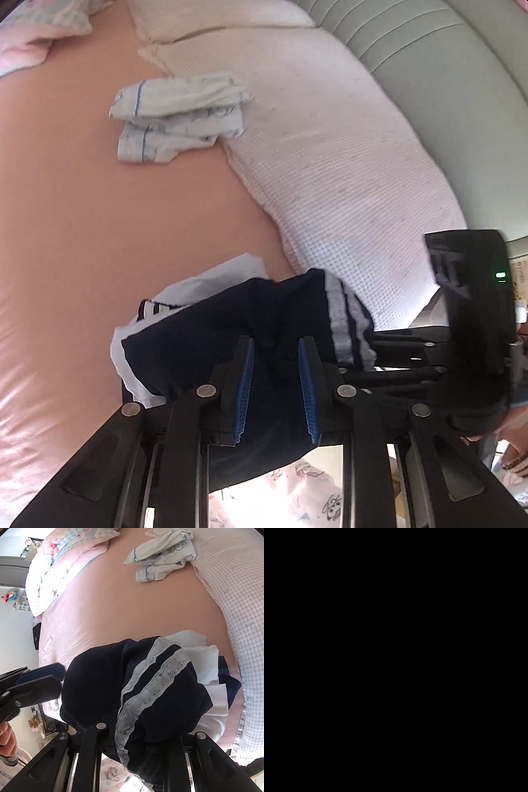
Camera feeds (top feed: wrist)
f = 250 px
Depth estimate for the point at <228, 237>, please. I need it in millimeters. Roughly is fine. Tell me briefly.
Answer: Around 319 mm.
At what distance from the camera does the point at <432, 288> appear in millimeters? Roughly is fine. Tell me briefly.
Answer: About 342 mm from the camera.
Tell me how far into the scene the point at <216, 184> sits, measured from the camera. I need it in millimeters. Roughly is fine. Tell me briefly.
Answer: Roughly 326 mm from the viewpoint.
